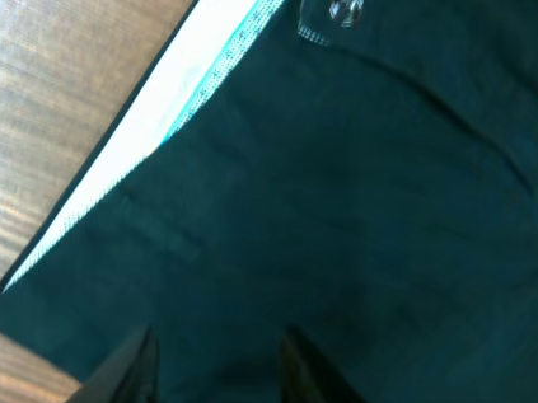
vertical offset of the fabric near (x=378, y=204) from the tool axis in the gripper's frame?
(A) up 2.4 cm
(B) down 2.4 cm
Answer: (B) down 2.4 cm
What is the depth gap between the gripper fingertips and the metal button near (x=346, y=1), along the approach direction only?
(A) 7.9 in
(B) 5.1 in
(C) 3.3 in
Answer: (B) 5.1 in
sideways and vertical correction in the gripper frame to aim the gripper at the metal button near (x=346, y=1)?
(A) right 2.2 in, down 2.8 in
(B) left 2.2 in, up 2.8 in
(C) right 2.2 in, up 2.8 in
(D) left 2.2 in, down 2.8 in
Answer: (C) right 2.2 in, up 2.8 in
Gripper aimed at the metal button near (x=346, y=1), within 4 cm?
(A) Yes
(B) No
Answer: (B) No
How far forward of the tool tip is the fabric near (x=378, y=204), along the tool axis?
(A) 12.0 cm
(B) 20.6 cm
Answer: (A) 12.0 cm
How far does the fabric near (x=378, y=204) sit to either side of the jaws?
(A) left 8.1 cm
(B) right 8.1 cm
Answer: (B) right 8.1 cm
